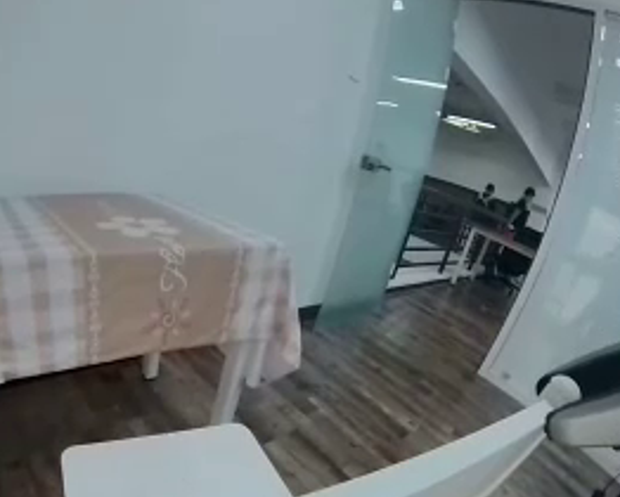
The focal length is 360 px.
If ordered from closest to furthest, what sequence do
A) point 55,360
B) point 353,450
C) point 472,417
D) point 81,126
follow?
point 55,360 < point 81,126 < point 353,450 < point 472,417

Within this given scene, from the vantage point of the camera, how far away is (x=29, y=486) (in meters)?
0.617

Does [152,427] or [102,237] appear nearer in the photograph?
[102,237]

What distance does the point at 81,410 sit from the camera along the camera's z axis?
96.5 centimetres

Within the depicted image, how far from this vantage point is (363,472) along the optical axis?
1.182 m

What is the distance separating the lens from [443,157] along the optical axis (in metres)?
4.777

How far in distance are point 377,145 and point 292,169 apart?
0.553m

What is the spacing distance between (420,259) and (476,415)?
242.4 cm

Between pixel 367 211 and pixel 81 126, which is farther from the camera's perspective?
pixel 367 211

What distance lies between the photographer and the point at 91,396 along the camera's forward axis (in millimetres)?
1047

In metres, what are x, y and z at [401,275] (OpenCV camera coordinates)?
(0.870, 0.238, 3.643)

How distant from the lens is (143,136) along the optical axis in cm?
116.0

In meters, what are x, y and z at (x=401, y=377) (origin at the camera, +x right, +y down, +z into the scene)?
(0.523, 0.665, 1.950)

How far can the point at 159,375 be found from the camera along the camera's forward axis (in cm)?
130.5

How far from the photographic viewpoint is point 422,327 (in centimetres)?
274.8

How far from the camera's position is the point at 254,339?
866mm

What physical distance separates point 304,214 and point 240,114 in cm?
63.1

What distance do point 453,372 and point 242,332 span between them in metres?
1.837

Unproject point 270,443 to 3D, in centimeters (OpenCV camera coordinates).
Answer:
(-10.2, 68.9, 116.6)

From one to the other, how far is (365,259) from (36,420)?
1.969 meters

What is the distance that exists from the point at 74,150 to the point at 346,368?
157.9 centimetres

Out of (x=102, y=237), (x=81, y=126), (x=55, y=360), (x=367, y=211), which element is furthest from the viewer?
(x=367, y=211)

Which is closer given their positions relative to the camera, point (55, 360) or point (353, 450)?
point (55, 360)
